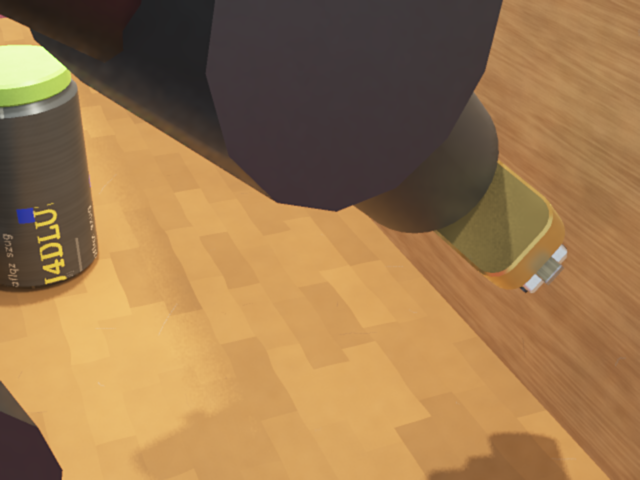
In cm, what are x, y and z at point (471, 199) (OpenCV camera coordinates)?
(5.7, -1.5, 34.0)

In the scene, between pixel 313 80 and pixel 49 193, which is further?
pixel 49 193

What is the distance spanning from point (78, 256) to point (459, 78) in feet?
1.53

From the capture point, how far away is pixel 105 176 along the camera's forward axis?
2.609 ft

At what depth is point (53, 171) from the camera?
0.60 meters

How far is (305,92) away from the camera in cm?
19.8

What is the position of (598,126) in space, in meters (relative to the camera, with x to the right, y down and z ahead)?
(0.137, -0.056, 0.445)

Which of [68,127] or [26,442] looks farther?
[68,127]

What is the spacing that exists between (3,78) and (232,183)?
253 mm

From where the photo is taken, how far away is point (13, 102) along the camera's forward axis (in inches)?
22.44

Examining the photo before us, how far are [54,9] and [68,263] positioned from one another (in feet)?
1.53

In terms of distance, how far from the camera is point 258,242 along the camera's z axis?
0.70m

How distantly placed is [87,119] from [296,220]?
293mm

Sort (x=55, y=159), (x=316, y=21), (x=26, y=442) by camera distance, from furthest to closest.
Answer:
(x=55, y=159)
(x=26, y=442)
(x=316, y=21)

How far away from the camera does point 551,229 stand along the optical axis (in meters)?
0.34

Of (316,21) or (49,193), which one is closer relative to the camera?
(316,21)

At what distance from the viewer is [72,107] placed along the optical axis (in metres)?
0.60

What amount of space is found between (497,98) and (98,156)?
0.43 metres

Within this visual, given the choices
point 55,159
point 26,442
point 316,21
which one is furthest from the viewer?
point 55,159

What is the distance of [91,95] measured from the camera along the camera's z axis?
3.142 ft

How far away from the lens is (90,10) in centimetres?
19.4

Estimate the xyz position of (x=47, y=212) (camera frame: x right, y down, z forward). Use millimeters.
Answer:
(-185, -19, 612)

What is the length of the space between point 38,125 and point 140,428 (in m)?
0.21
